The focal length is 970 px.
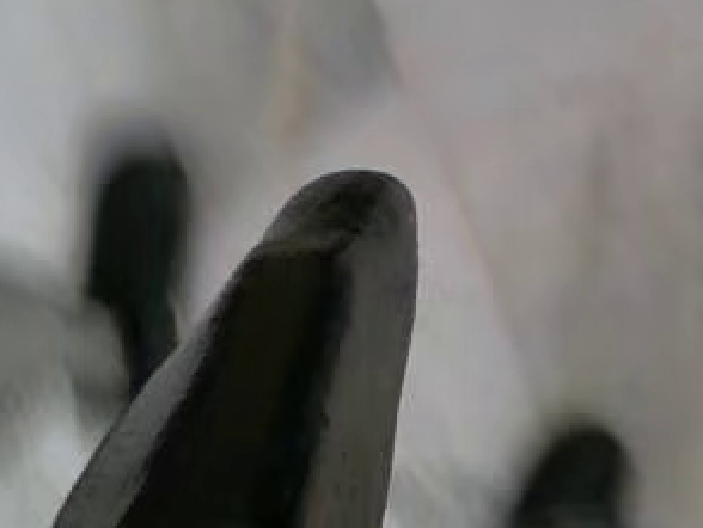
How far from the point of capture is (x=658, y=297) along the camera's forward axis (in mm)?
617

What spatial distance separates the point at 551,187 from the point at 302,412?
0.585 metres

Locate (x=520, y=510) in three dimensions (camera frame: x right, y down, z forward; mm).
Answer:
(109, 156, 629)

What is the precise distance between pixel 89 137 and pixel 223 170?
10.2 centimetres

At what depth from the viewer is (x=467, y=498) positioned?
0.653 meters

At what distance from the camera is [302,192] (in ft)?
0.317

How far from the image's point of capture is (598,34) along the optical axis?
0.617m

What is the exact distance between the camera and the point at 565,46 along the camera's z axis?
24.49 inches

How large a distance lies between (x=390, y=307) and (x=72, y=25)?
2.202 feet

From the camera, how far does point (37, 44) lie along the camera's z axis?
0.713 meters

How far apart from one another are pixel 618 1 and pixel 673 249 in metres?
0.170

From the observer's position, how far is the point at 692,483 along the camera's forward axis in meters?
0.618

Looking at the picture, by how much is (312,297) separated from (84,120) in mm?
670

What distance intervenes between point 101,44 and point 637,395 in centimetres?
44.3

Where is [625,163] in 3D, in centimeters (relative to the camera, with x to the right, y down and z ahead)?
(18.0, -6.5, 61.7)

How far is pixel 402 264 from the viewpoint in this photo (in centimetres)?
9.8

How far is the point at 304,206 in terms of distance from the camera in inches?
3.56

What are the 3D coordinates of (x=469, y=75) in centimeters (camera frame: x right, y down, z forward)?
(8.0, -12.7, 63.8)
